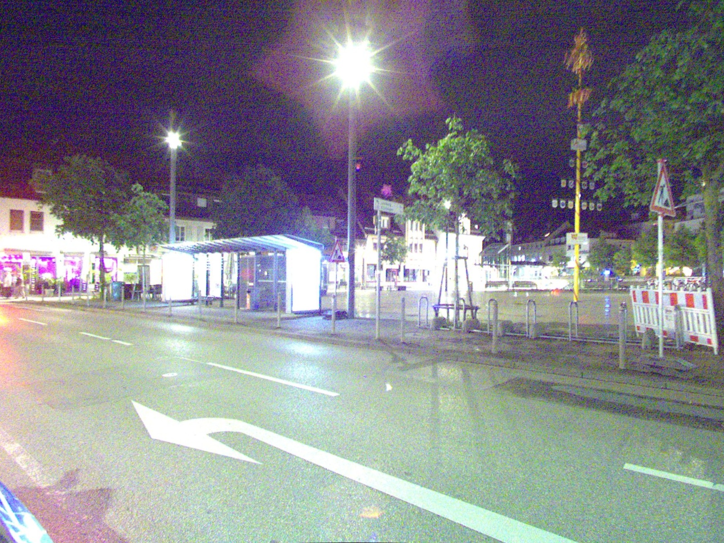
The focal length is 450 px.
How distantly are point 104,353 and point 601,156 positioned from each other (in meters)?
9.97

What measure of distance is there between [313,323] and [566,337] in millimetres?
6816

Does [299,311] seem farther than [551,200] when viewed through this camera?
No

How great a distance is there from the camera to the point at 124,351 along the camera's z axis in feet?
27.9

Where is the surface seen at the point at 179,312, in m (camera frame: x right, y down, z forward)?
(-7.02, 1.54, 17.29)

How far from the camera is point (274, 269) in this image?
55.3ft

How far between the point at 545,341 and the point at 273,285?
11.8 m

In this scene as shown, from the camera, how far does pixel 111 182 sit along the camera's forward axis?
2707 centimetres

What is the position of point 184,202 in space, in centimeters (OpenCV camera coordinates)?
(-1680, -635, 4264)

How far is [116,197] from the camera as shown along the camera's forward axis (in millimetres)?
26605

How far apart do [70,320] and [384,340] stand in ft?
39.0

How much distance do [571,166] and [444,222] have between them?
1368 centimetres

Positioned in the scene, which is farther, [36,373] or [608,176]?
[608,176]

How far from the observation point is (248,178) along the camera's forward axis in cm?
3388

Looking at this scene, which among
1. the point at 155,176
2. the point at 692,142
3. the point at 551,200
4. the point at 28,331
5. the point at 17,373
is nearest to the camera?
the point at 17,373

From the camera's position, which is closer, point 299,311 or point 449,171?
point 449,171

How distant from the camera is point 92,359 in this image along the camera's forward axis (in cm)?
775

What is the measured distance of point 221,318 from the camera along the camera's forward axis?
15.0 metres

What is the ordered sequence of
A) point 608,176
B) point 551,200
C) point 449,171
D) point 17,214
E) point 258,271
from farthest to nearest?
point 17,214 → point 551,200 → point 258,271 → point 449,171 → point 608,176

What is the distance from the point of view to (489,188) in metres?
11.9

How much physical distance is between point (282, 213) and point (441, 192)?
71.3ft

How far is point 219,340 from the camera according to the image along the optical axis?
10.3 m

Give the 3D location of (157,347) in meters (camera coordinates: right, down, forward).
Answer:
(-4.10, 1.48, 9.01)
